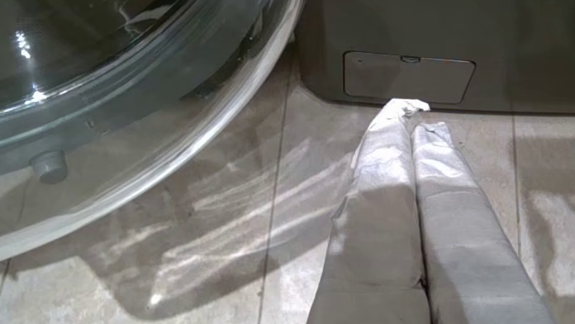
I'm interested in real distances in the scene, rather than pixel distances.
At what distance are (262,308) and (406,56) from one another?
0.359 m

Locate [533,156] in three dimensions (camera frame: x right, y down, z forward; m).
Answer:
(0.346, -0.007, 0.715)

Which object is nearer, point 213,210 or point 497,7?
point 497,7

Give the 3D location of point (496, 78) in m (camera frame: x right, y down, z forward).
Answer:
(0.265, -0.105, 0.650)

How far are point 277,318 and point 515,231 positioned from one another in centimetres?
33.0

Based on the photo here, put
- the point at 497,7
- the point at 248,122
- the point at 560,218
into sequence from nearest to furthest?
the point at 497,7, the point at 560,218, the point at 248,122

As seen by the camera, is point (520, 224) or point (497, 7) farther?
point (520, 224)

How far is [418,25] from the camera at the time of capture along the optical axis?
22.55 inches

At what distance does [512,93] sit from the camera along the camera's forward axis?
0.679m

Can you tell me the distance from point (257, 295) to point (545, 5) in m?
0.477

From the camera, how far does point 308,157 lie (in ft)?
2.468

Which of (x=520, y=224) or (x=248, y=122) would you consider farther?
(x=248, y=122)

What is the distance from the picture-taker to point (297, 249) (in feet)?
2.308

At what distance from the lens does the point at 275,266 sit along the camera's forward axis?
0.697m

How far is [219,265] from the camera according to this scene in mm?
706

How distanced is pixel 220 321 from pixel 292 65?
0.377 m

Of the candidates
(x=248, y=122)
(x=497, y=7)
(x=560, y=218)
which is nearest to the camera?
(x=497, y=7)

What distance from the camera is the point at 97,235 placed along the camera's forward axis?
74.1cm

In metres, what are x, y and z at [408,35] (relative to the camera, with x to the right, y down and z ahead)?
(0.136, -0.143, 0.591)

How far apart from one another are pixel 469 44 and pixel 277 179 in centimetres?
31.2

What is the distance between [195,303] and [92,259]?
0.149 m

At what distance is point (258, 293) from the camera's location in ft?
2.252

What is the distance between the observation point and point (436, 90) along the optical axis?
0.691 m
